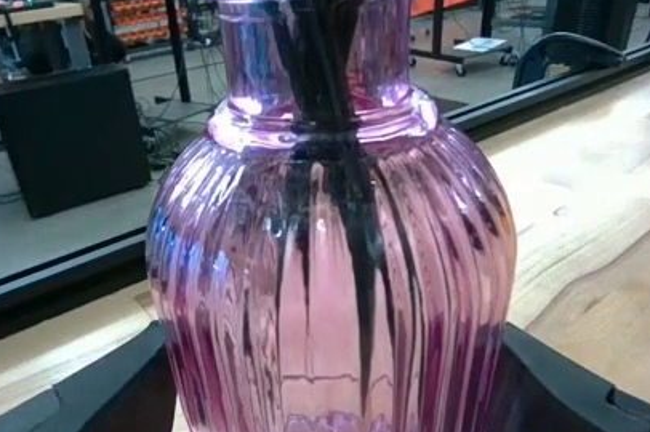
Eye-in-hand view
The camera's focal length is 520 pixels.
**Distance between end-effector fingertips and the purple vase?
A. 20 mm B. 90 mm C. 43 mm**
C. 43 mm

